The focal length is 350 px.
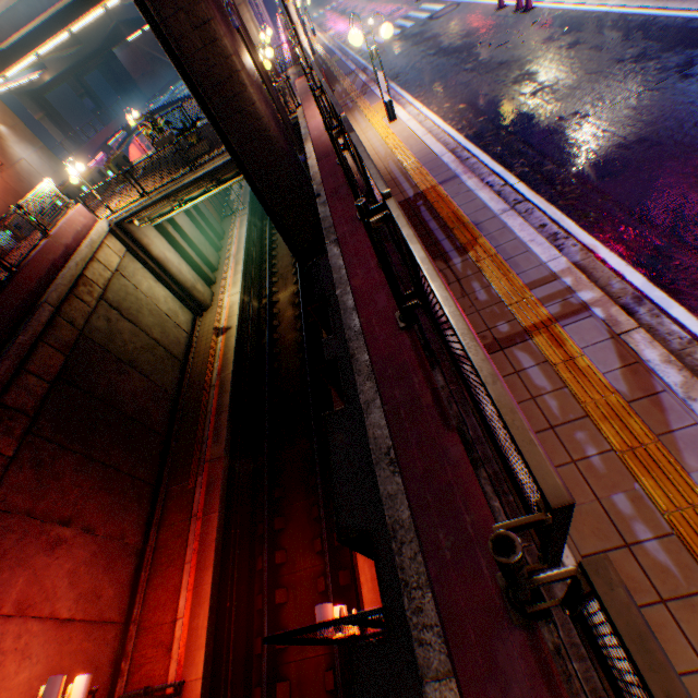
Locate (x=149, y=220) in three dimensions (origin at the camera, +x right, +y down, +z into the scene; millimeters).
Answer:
(-10096, -6500, 17703)

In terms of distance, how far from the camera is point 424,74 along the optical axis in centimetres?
1171

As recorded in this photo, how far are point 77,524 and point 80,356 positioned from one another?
534 centimetres

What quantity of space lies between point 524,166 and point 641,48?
4.22 metres

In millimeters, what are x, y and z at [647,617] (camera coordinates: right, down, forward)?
(2008, 1810, 2350)

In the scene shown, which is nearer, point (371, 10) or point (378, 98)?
point (378, 98)

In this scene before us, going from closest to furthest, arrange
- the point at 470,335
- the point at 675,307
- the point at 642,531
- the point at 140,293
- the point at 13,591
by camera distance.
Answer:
the point at 470,335 → the point at 642,531 → the point at 675,307 → the point at 13,591 → the point at 140,293

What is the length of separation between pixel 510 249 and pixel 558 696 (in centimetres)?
467

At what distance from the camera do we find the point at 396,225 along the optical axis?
2398mm

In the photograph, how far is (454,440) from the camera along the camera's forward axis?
2.55m

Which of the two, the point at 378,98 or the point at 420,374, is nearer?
the point at 420,374

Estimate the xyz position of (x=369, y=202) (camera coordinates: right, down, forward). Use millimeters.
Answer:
(280, -2036, 4844)

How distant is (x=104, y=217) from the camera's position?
15.4m

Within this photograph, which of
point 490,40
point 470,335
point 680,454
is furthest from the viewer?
point 490,40

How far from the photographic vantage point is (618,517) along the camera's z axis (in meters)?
2.72

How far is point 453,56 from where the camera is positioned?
38.5 feet

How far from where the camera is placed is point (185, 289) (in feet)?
61.0

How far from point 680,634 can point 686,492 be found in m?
0.95

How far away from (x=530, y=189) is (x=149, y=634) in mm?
14368

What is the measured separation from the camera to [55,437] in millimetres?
10148

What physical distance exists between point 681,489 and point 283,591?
10.7 metres

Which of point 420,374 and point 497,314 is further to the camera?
point 497,314

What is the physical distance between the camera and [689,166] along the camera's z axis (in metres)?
4.86
